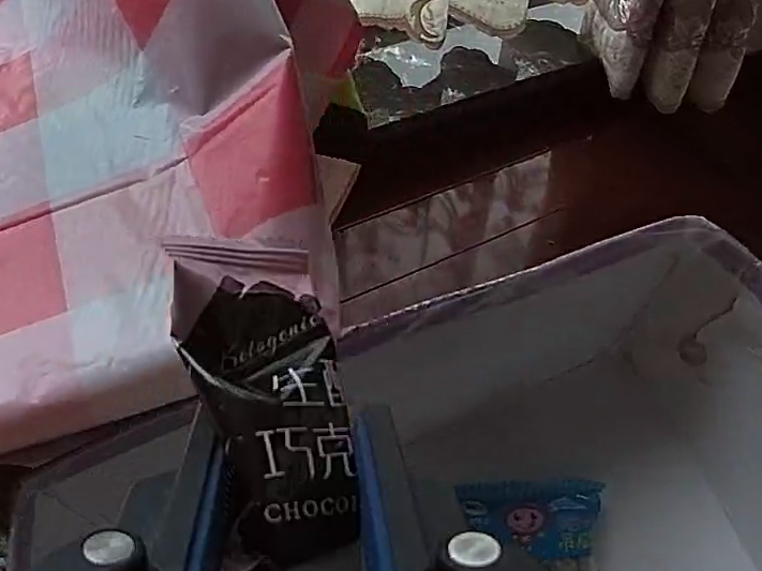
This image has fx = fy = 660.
If every pixel's y were replaced by height minus y, which side would the small blue packet located at (550, 519) land on, right or left?

Right

Does dragging the small blue packet located at (550, 519) leftward take it away from the middle of the image?

No

